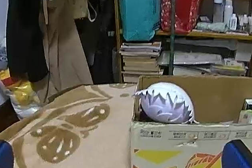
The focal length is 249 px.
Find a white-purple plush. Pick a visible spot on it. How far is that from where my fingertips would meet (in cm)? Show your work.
Where the fingertips would meet: pixel (117, 135), depth ~ 13.1 cm
White-purple plush: pixel (166, 104), depth ~ 26.7 cm
Forward = object depth - fingertip depth = 26.7 - 13.1 = 13.6 cm
Right of the fingertips ~ 5.3 cm
Down from the fingertips ~ 0.2 cm
Straight-line distance = sqrt(forward**2 + right**2 + down**2) = sqrt(13.6**2 + 5.3**2 + 0.2**2) = 14.6 cm
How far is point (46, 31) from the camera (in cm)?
110.0
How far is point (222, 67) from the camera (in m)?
1.121
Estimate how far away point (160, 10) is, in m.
1.097
